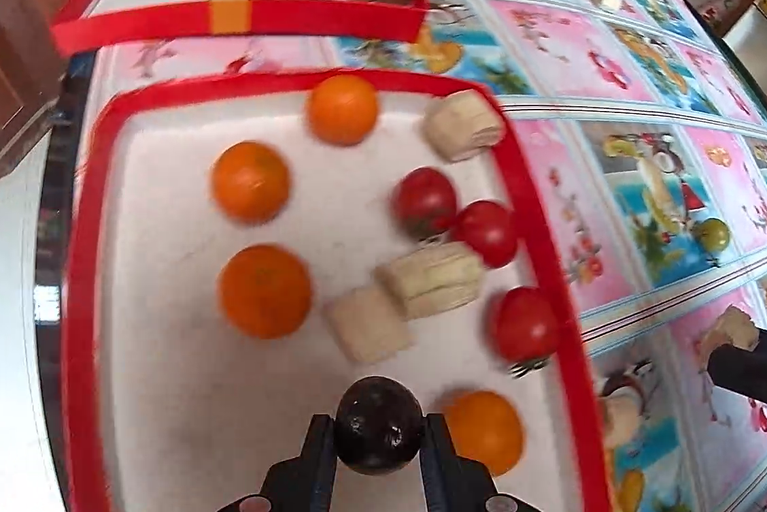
**Would the gripper, opening to 2 cm, be too small for the orange near (266, 293)?**
yes

**What horizontal direction, left or right, takes the pale sugarcane chunk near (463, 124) to the orange near (266, 293) in this picture?**
left

**On the screen, to get to the dark fruit near (380, 417), which vertical direction does the orange near (266, 293) need to take?**
down

**Measured from the camera, is the dark fruit near (380, 417) farther or closer than the pale sugarcane chunk?**
closer

**The pale sugarcane chunk stays where it is. Does the dark fruit near (380, 417) need to move up or down in the image to get there?**
up

**Hey, quick question: would the dark fruit near (380, 417) be narrow enough for the gripper if the fingers open to 1.2 cm?**
no

